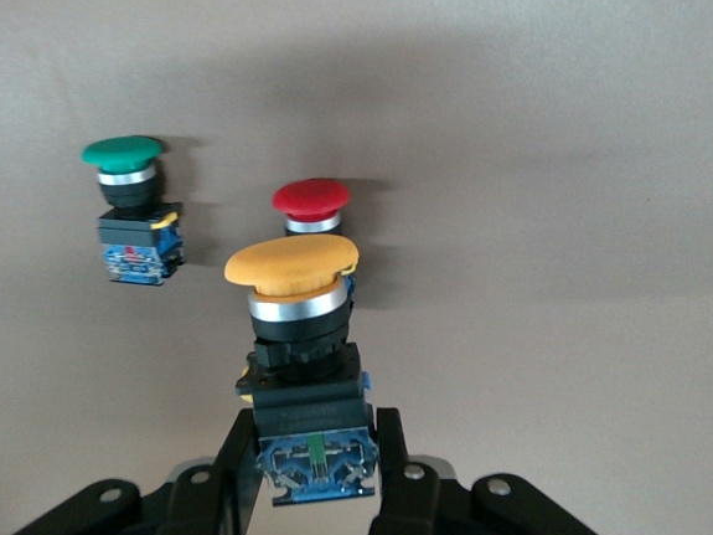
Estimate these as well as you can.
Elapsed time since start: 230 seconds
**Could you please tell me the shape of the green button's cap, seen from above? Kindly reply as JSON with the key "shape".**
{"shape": "round"}

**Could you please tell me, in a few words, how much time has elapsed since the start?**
230 seconds

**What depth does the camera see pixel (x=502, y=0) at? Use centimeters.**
20.9 cm

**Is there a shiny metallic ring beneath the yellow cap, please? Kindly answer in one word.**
Yes

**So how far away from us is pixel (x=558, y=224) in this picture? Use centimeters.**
24.8 cm

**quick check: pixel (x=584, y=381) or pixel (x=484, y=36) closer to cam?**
pixel (x=484, y=36)

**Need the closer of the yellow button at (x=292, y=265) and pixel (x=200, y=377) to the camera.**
the yellow button at (x=292, y=265)

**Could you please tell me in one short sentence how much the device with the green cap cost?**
I can't tell its price from the photo.

